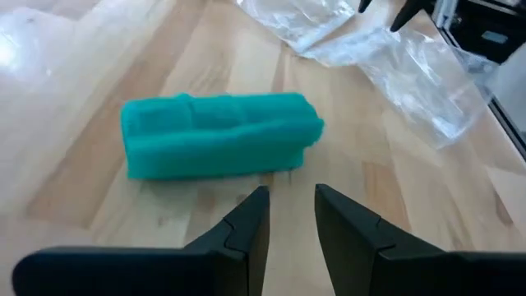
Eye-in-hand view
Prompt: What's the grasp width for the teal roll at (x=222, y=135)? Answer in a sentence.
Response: The breadth of the teal roll at (x=222, y=135) is about 46 mm.

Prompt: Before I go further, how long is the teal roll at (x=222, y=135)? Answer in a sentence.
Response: The length of the teal roll at (x=222, y=135) is about 106 mm.

